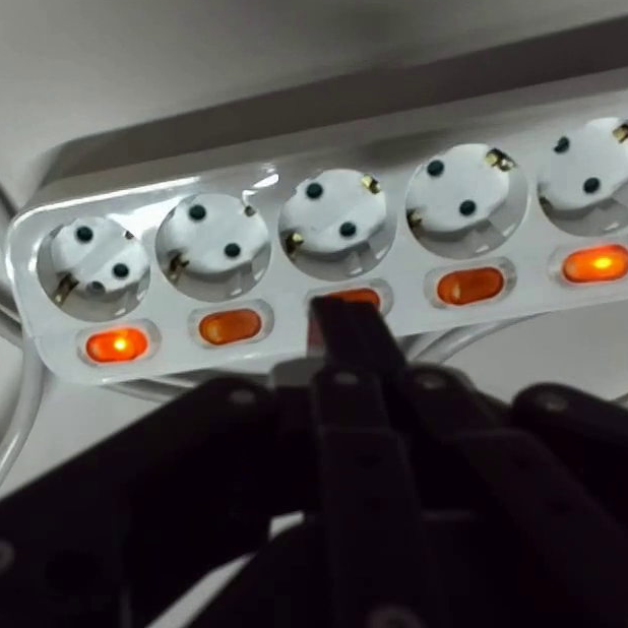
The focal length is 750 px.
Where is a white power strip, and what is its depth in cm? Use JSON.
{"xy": [555, 189], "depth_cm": 25.6}
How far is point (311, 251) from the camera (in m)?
0.26
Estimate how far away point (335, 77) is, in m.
0.27
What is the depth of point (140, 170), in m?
0.26
